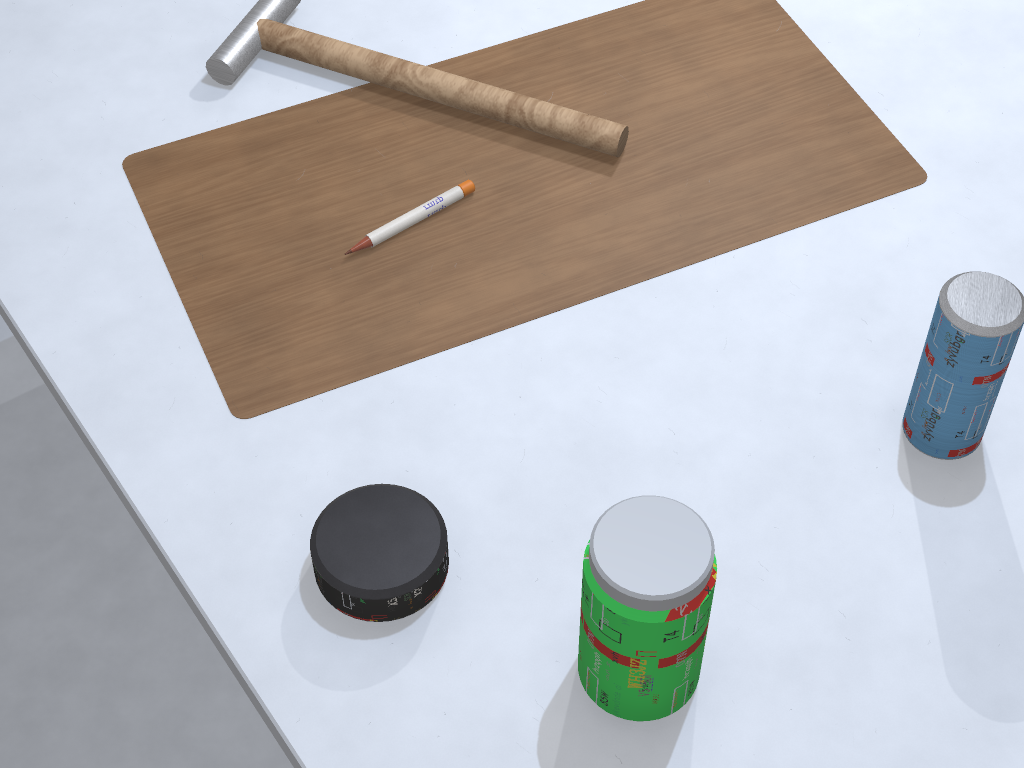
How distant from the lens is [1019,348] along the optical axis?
1.158 meters

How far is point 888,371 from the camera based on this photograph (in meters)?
1.146

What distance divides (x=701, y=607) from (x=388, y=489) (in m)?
0.239

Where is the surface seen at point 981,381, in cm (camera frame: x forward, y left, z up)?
(102.9, -29.2, 0.2)

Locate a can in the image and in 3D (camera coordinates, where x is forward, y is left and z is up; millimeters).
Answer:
(380,552), at (1014, 80, -103)

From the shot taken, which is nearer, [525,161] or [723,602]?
[723,602]

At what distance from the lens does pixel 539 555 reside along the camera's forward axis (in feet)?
3.455

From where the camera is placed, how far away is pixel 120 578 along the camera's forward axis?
1784 millimetres

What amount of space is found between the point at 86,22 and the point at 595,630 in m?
0.755

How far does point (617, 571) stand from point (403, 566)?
0.575ft

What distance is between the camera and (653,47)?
1360 mm

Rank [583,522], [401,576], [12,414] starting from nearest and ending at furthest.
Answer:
[401,576] < [583,522] < [12,414]

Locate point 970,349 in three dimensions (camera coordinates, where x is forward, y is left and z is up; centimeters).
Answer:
(100.7, -27.9, 2.1)

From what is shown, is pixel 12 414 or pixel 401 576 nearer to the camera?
pixel 401 576

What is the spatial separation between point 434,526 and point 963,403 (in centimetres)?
34.2

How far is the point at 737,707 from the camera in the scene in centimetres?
98.6

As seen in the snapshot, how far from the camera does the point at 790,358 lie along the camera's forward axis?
45.42 inches

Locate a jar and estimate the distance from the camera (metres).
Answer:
[645,607], 0.879 metres

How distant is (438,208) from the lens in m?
1.237
